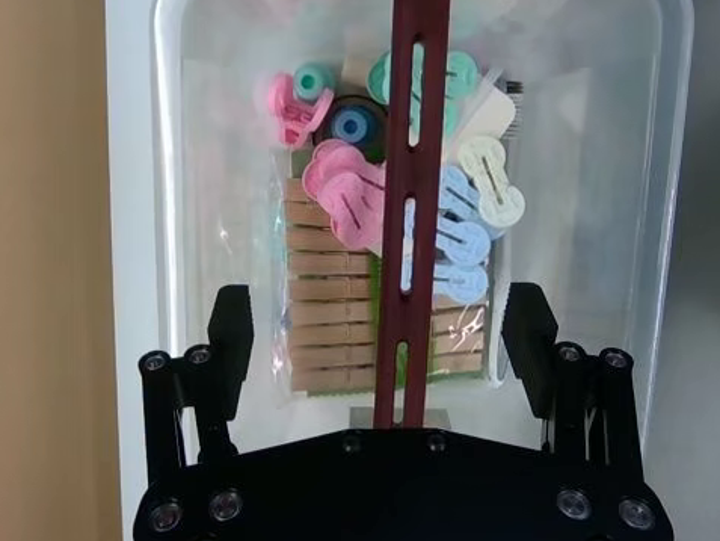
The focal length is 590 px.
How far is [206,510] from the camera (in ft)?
0.359

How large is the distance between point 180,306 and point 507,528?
0.174 m

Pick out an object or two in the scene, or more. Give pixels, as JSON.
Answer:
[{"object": "rod handle", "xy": [415, 105]}]

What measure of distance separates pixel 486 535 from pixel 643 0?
199 millimetres

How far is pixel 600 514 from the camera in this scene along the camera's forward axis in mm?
111

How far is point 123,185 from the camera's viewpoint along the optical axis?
15.64 inches

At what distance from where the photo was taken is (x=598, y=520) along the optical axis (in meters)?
0.110

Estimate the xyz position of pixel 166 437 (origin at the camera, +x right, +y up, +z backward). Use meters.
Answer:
(-0.045, -0.039, -0.138)

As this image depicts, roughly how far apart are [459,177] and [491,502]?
258 millimetres

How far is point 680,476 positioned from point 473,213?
40.03 inches

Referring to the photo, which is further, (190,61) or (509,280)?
(509,280)

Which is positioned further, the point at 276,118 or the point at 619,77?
the point at 276,118

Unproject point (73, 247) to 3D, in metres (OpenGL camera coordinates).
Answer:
(-0.216, 0.018, -0.436)

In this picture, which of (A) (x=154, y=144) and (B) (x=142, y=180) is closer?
(A) (x=154, y=144)

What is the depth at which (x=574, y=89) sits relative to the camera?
13.09 inches

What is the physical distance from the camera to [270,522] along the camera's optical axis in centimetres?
10.8

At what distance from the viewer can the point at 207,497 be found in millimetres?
112

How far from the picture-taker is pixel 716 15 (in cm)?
87.8
